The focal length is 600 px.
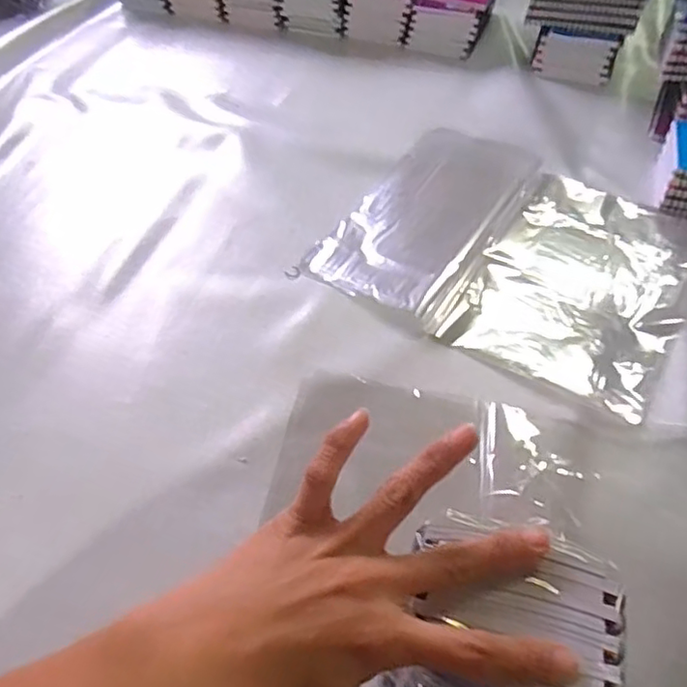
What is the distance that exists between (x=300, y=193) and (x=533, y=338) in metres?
0.284

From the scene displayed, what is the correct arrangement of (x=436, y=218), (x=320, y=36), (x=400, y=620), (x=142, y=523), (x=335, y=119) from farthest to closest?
(x=320, y=36), (x=335, y=119), (x=436, y=218), (x=142, y=523), (x=400, y=620)

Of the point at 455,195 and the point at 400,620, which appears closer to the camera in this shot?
the point at 400,620

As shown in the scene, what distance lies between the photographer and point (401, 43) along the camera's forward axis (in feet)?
2.649

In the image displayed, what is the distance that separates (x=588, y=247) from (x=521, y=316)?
0.115 metres

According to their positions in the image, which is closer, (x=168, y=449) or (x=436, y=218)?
(x=168, y=449)

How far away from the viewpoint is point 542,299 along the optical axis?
54.9 cm

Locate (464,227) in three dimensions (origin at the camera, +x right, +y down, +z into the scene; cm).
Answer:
(11.7, -11.3, 58.7)

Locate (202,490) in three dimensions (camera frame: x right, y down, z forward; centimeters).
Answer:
(-10.4, 10.8, 44.6)

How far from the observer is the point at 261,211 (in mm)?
625

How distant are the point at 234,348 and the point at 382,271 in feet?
0.506

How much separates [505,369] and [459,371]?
3.9 cm

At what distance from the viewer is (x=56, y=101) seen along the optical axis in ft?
2.373

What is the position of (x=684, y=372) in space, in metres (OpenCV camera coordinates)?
(0.274, 0.023, 0.496)

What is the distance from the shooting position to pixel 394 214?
60.7 centimetres

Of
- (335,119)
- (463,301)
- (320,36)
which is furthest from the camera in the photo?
(320,36)

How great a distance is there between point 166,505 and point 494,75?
648 mm

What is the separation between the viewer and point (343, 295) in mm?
554

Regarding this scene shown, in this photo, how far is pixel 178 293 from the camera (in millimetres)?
556

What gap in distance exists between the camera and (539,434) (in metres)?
0.466

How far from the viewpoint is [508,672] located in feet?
0.814

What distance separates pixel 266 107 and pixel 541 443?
533mm

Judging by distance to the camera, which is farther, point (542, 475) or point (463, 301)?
point (463, 301)
